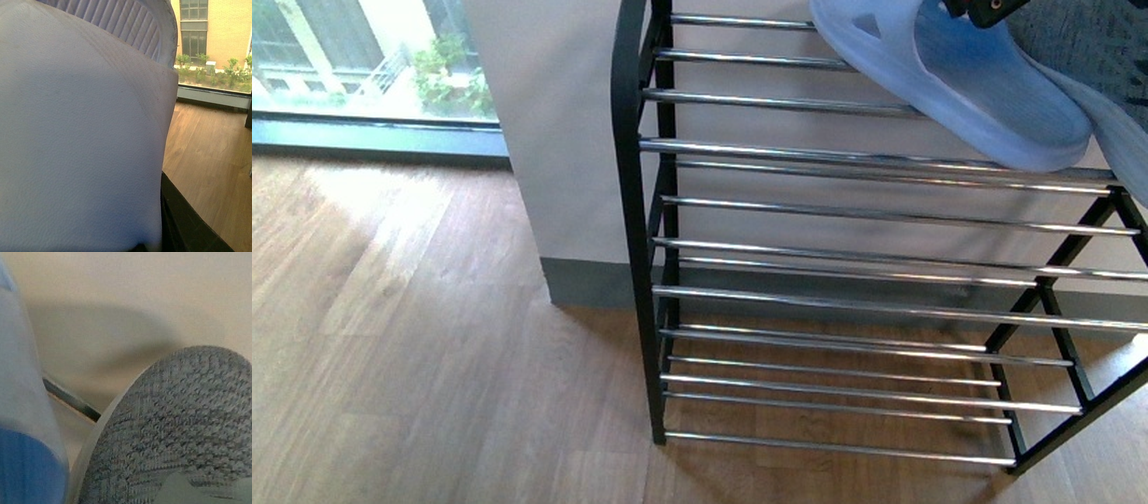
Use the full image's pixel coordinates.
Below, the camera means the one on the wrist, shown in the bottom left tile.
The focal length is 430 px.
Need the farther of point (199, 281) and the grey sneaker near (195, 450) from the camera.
Point (199, 281).
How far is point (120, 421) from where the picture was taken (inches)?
7.3 in.
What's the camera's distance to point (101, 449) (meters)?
0.179 m.
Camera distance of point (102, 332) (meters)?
0.242 m.
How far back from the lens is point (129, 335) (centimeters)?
24.2 cm.
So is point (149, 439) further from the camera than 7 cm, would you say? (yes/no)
Yes.
